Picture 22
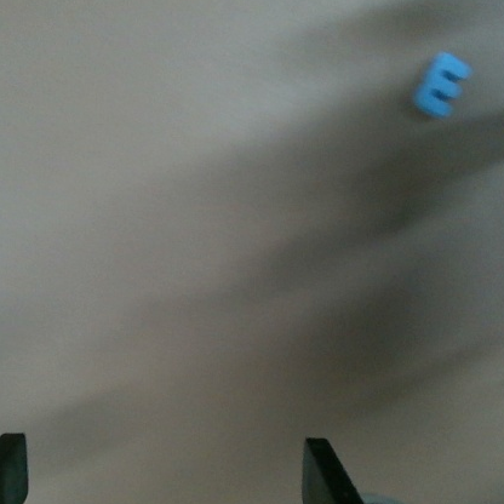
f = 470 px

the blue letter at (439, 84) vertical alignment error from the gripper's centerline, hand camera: 7.2 inches up
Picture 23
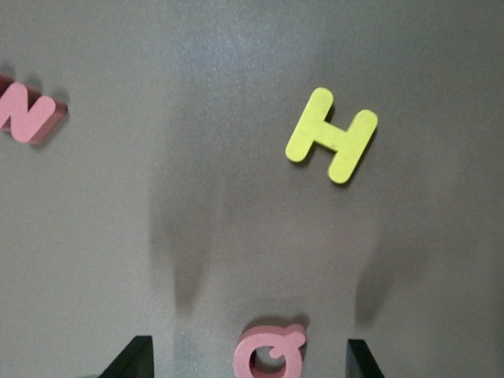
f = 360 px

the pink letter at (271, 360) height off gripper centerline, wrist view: 0.2 inches down
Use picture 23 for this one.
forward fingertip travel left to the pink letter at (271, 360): 0.3 inches
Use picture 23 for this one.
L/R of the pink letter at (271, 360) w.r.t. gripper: right
